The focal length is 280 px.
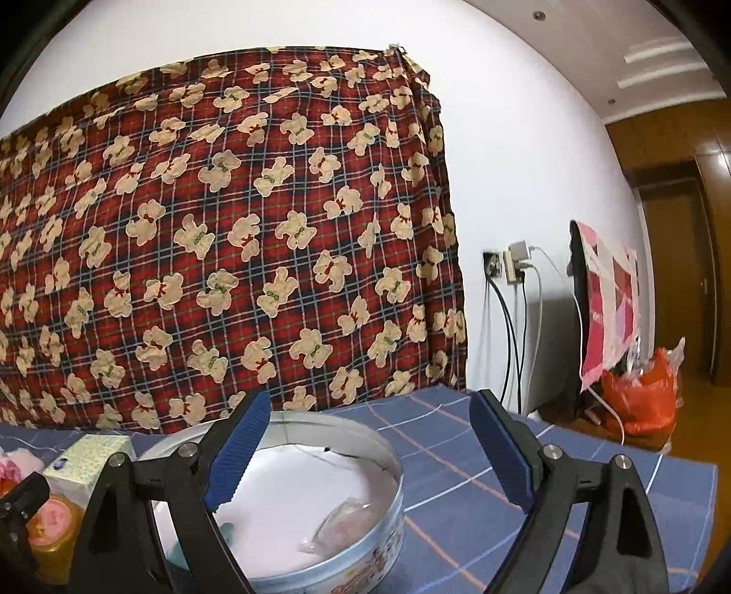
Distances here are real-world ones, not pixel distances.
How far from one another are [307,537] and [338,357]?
34.6 cm

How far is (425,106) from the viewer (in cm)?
53.6

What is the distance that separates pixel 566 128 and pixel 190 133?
1.63 meters

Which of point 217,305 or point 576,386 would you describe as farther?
point 576,386

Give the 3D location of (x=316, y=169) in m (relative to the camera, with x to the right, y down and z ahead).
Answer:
(-0.101, -0.283, 0.488)

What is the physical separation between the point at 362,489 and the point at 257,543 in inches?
4.93

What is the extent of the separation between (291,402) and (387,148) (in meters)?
0.56

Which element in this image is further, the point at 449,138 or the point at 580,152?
the point at 580,152

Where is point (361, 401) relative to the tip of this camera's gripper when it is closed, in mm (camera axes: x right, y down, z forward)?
(-15, 135, 406)

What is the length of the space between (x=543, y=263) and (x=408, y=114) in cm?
62.1

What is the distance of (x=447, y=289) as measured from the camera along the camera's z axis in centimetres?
57.3

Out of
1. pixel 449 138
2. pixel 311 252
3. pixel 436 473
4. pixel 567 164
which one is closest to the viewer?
pixel 436 473

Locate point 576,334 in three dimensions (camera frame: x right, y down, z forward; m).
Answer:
(0.558, 0.053, 0.605)

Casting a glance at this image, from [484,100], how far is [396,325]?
0.87 metres

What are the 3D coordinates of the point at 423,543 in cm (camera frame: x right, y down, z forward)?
(4.7, 19.4, 17.7)

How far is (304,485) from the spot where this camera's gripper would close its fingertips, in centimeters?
21.9

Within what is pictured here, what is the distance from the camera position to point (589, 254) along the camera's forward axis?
57.6cm

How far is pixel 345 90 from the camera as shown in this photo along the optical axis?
50.0 cm

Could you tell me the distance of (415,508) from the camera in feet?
0.74

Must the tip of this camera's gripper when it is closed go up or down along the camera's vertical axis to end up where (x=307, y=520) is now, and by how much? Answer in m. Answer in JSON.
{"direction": "down", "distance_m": 0.157}

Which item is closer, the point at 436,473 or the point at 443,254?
the point at 436,473

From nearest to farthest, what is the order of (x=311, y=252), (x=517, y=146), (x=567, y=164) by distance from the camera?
(x=311, y=252) < (x=517, y=146) < (x=567, y=164)

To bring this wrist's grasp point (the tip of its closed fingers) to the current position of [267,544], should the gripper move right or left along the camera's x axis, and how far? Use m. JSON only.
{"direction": "left", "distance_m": 0.088}

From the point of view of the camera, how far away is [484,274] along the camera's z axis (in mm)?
681

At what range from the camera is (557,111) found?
36.99 inches

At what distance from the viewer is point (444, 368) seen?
58.3 centimetres

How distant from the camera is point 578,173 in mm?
956
